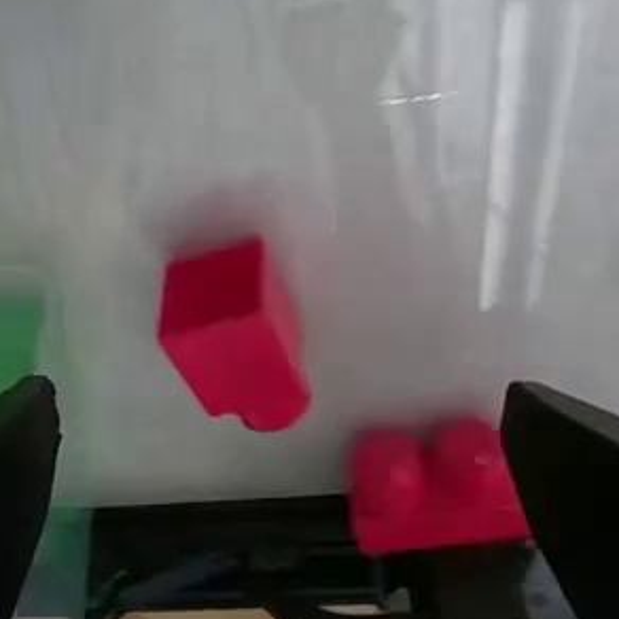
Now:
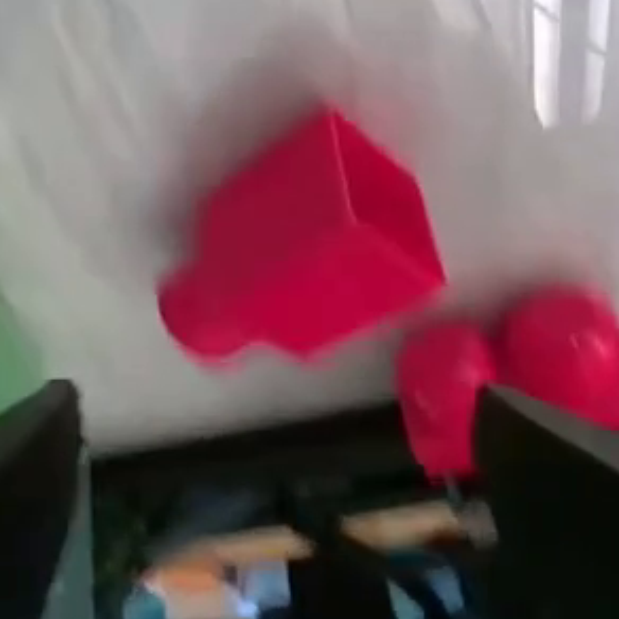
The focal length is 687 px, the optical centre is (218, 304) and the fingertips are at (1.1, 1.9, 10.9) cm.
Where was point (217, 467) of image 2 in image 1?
[193, 526]
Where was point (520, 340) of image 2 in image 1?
[442, 454]
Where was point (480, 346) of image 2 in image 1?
[414, 455]
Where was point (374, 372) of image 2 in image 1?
[332, 463]
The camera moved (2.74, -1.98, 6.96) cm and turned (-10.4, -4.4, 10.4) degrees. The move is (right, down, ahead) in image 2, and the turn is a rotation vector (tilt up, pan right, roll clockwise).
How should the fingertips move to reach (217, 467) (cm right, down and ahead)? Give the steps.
Same point in image 1: (193, 526)
Lens distortion: small
Without the rotation = (193, 526) rotated by (10.4, 4.4, -10.4) degrees = (274, 392)
Parallax in y = 392 - 467 = -75 px
Pixels from centre = 392 - 304 = 88 px
Depth = (focal length * move down - pixels from centre * move ahead) / parallax = (687 * (-1.98) - 88 * 6.96) / (-75) = (-1360.26 - 612.48) / (-75) = -1972.74 / (-75) = 26.3 cm
Right of the camera = (x - centre x) * depth / focal length = (217 - 218) * 26.3 / 687 = 0.0 cm
Down from the camera = (y - centre y) * depth / focal length = (467 - 304) * 26.3 / 687 = 6.2 cm
Offset = (right, down, depth) - fingertips = (0.0, 6.2, 26.3) - (1.1, 1.9, 10.9) = (-1.1, 4.3, 15.4) cm
Is that point where the fingertips would close? no
